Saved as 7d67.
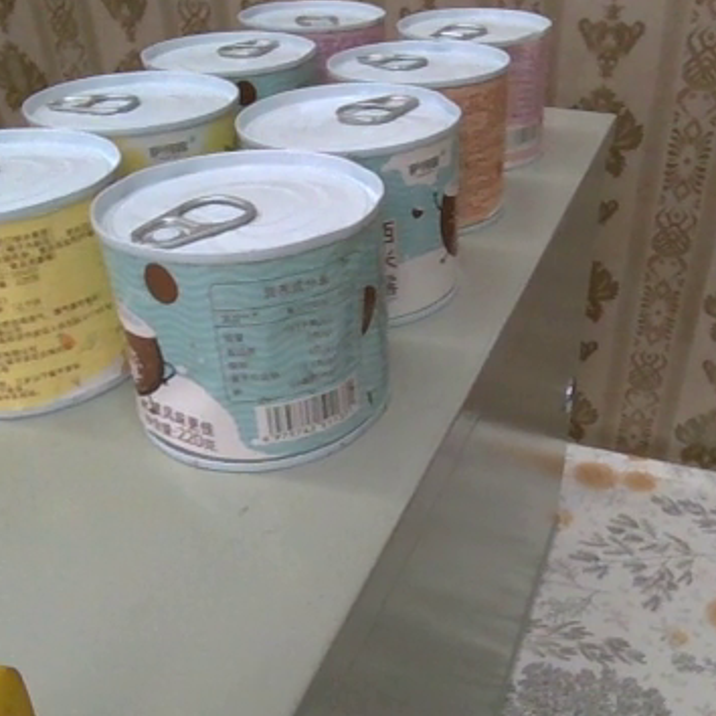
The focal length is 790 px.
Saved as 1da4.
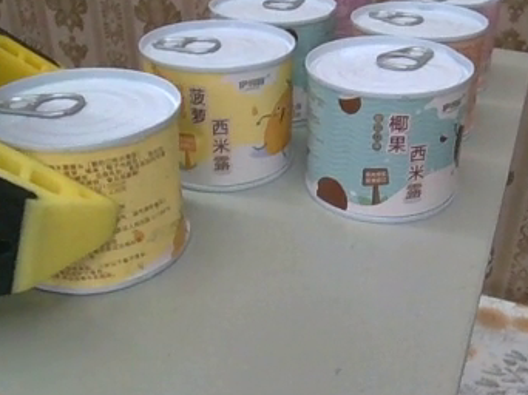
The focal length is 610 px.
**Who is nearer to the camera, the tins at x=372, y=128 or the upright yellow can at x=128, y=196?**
The upright yellow can

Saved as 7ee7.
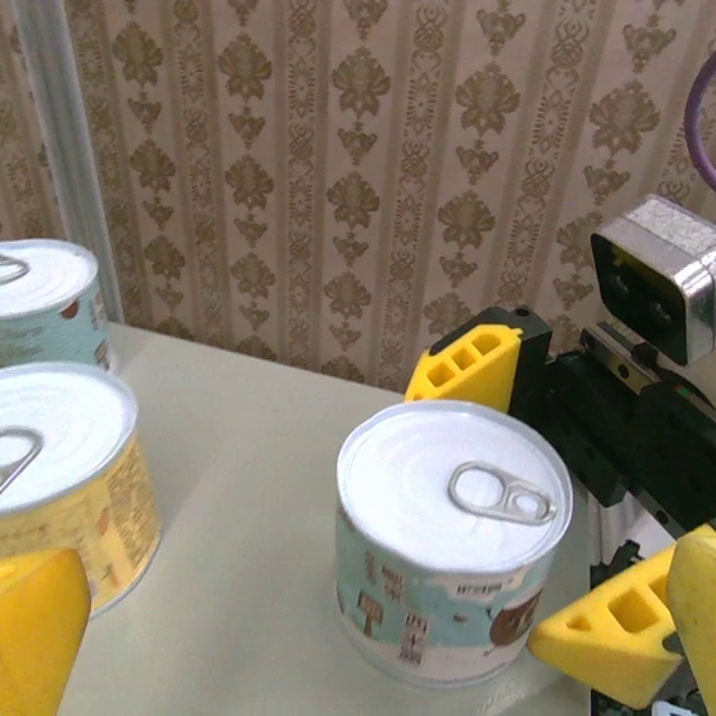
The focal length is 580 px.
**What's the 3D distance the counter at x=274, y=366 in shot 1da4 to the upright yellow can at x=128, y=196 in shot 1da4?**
77 mm

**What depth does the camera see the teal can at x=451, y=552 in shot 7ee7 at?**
163 mm

